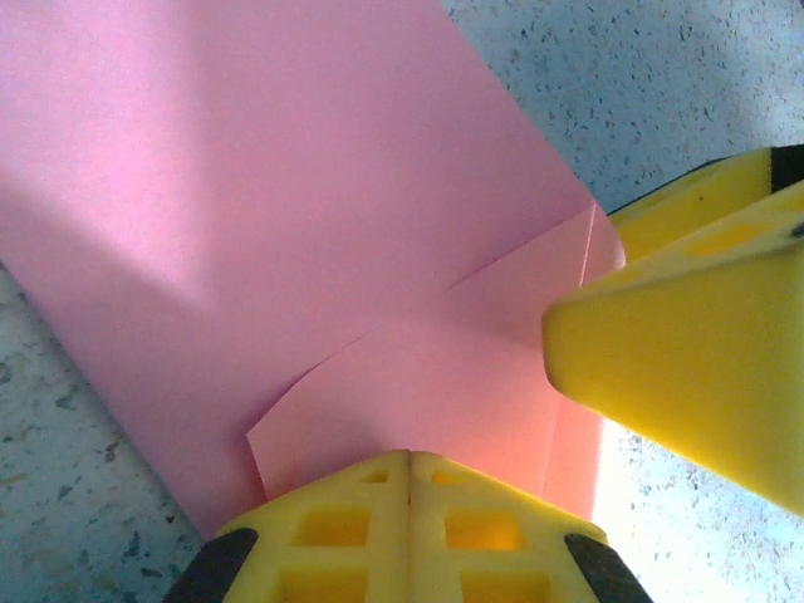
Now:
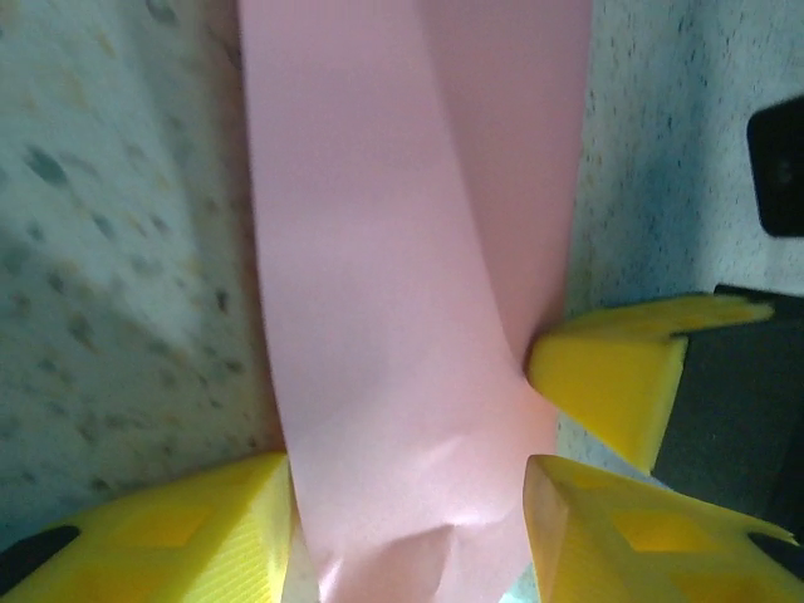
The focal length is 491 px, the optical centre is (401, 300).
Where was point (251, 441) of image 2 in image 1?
moved
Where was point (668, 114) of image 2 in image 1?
[702, 107]
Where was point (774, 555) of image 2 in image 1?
on the gripper
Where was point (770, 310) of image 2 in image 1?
out of view
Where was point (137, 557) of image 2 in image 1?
on the gripper
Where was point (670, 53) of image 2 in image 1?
[682, 59]
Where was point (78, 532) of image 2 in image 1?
on the gripper
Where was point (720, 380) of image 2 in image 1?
out of view
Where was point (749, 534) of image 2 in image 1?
on the gripper
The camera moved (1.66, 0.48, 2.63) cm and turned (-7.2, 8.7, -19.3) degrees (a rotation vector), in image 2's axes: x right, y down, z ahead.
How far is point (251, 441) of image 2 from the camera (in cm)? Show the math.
In image 1: it moved, so can't triangulate
Depth by eye ≈ 8.8 cm
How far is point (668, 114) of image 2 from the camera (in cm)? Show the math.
In image 1: (702, 107)
Lens distortion: small
Corrected for the turn = (702, 107) rotated by (7.2, -8.7, 19.3) degrees = (672, 150)
Parallax in y = 150 - 114 = 36 px
Pixels from centre = 150 - 300 = -150 px
Depth = (focal length × move down - pixels from centre × move ahead) / parallax = (491 × 0.48 - (-150) × 2.63) / 36 = (235.68 - (-394.5)) / 36 = 630.18 / 36 = 17.5 cm
